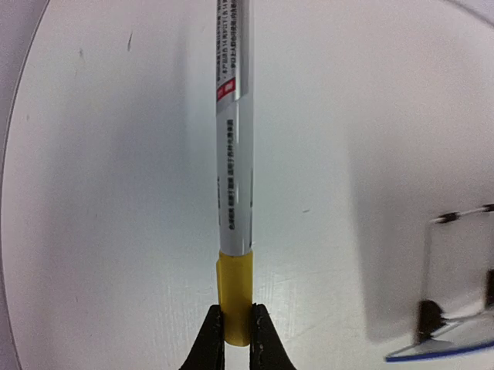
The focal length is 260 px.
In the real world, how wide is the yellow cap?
1 cm.

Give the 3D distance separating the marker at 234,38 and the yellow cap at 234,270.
7 cm.

